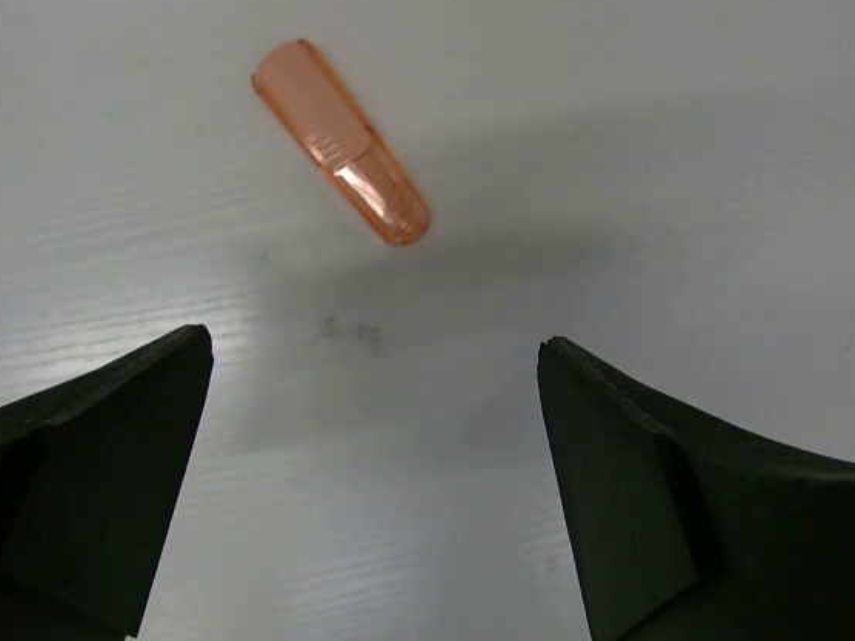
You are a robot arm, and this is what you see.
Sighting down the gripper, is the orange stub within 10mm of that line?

no

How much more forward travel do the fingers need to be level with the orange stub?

89mm

